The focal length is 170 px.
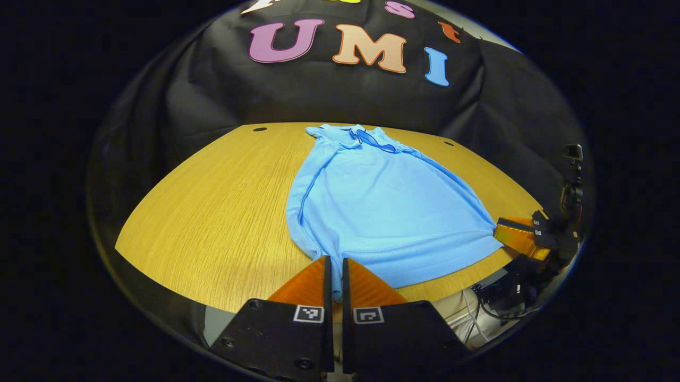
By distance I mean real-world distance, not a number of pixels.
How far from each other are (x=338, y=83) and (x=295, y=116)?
0.247m

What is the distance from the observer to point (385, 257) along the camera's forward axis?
148mm

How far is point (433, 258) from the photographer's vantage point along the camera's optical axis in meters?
0.148

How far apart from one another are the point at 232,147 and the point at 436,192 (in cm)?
49.9

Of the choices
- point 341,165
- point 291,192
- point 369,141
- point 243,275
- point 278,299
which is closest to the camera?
point 278,299

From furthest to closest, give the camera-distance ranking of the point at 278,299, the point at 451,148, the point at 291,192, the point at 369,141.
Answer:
the point at 451,148 → the point at 369,141 → the point at 291,192 → the point at 278,299

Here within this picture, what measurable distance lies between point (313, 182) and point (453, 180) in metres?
0.279

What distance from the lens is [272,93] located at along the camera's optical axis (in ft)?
1.809

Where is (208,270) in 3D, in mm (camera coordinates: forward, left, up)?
(114, 129, -86)

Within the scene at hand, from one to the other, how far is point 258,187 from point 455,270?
286 millimetres

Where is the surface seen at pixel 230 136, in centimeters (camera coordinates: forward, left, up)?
(48.6, 39.0, 23.6)

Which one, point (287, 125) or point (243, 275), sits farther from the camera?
point (287, 125)

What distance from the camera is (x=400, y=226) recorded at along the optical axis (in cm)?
18.9

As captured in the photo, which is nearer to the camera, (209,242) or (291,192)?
(209,242)

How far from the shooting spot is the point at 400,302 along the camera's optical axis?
0.075 metres

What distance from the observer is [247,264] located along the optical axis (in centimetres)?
13.2

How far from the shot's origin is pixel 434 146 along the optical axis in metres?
0.523

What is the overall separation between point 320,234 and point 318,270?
57 millimetres

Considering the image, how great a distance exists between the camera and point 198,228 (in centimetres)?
15.3

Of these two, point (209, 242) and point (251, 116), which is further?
point (251, 116)

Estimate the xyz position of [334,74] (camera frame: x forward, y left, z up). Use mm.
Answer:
(521, 17, 548)

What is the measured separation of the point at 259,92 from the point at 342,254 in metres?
0.755

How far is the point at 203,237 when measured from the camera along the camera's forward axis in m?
0.144
